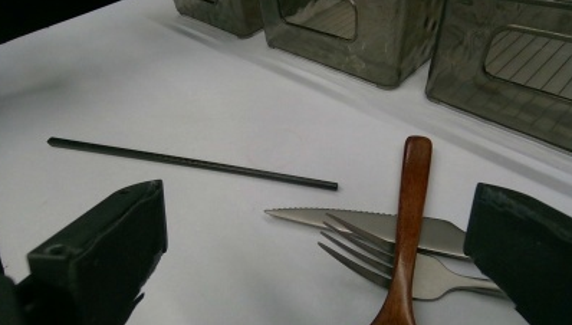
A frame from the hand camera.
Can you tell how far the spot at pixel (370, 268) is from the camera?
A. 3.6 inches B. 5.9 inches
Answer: B. 5.9 inches
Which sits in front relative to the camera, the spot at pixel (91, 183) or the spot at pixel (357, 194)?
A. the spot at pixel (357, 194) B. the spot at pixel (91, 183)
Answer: A. the spot at pixel (357, 194)
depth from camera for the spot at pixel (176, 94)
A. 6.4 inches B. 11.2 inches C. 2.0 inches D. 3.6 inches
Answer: B. 11.2 inches
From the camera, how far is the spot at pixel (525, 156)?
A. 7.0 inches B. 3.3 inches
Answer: A. 7.0 inches
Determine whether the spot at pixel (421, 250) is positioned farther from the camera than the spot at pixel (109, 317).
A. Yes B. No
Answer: A. Yes
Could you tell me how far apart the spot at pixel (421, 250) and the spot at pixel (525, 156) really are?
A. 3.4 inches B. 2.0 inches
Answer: A. 3.4 inches
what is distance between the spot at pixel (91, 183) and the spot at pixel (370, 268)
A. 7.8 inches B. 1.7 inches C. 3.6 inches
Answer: A. 7.8 inches
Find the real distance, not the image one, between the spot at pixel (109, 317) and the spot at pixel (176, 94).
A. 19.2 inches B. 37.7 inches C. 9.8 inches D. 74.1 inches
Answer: C. 9.8 inches
